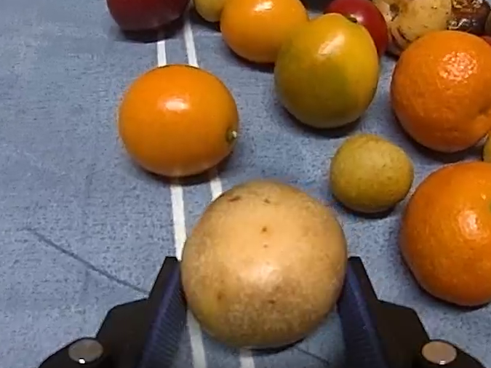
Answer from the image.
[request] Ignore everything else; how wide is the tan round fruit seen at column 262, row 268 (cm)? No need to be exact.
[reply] 4
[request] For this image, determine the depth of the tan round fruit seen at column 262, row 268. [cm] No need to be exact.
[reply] 10
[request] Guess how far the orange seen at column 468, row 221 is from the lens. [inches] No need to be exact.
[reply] 4
